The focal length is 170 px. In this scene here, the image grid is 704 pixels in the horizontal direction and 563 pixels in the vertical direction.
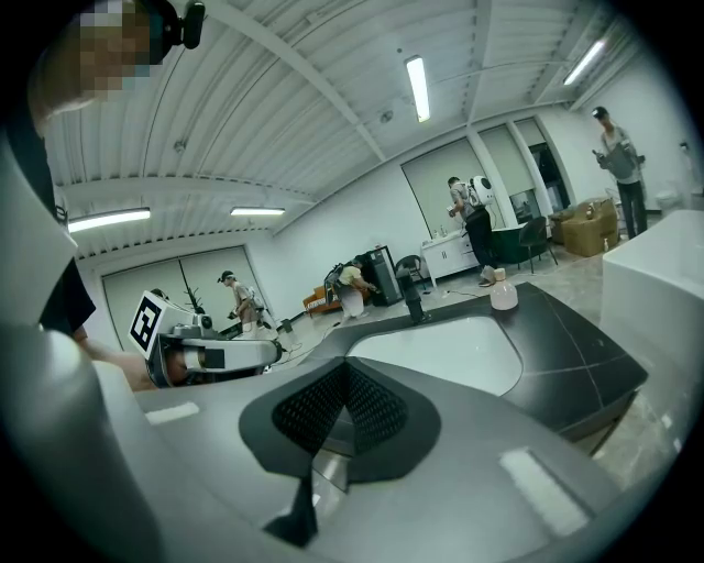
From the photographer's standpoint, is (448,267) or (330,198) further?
(330,198)

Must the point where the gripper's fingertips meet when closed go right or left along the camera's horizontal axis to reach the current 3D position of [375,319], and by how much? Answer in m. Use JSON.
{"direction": "right", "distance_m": 0.383}

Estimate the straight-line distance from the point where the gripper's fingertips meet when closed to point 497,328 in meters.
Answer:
0.429

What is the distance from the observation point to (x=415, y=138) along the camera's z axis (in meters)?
2.536

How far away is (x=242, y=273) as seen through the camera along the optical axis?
396.2 centimetres

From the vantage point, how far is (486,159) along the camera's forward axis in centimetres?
223.6

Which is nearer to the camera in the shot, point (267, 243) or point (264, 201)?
point (264, 201)

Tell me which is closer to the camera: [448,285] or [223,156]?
[223,156]

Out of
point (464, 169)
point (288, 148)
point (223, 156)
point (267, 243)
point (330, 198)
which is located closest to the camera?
point (223, 156)

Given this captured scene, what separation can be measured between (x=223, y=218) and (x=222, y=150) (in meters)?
1.936

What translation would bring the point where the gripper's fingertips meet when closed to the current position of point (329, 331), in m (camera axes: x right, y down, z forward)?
(-0.386, 0.880, 2.753)

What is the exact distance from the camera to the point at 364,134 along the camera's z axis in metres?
2.014

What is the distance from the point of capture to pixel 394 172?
10.238 feet

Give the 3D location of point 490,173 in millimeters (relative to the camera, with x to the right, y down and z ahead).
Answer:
(2618, -2005, 2287)

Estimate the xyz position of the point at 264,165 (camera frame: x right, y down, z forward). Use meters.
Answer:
(-1.318, -1.721, 2.066)

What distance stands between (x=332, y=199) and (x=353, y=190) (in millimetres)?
569

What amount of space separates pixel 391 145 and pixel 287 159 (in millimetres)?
2034

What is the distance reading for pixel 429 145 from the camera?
2694mm

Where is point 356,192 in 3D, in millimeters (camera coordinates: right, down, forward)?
(121, -1953, 3526)

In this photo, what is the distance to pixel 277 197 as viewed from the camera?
286.7 cm

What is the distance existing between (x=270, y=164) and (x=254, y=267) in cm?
287.9

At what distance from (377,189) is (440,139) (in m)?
1.730

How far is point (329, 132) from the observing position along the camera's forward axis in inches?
76.16

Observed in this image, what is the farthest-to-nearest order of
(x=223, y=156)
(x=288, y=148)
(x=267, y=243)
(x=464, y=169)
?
(x=267, y=243) → (x=464, y=169) → (x=288, y=148) → (x=223, y=156)

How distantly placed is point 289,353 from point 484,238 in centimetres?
346.2

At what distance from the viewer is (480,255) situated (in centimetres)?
207.6

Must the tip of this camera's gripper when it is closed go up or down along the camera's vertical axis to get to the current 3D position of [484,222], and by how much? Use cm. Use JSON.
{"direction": "up", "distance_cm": 83.7}
